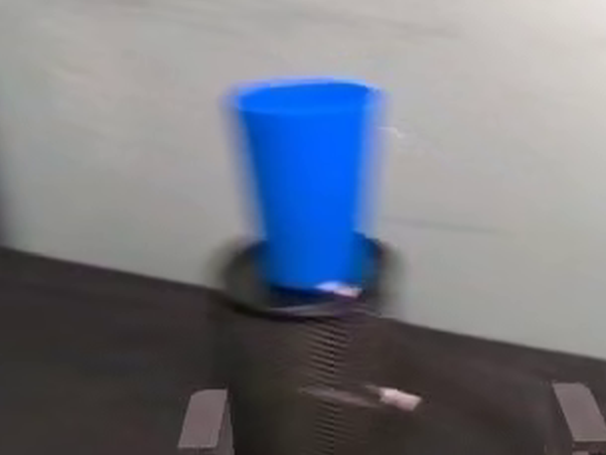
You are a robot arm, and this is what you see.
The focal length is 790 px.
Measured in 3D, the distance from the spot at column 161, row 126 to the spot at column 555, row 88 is 43 cm.
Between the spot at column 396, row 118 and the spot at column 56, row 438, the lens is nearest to the spot at column 56, row 438.
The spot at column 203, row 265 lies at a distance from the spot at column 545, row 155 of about 42 cm.
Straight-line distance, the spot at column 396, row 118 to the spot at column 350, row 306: 44 cm.
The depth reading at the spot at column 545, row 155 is 68 cm.
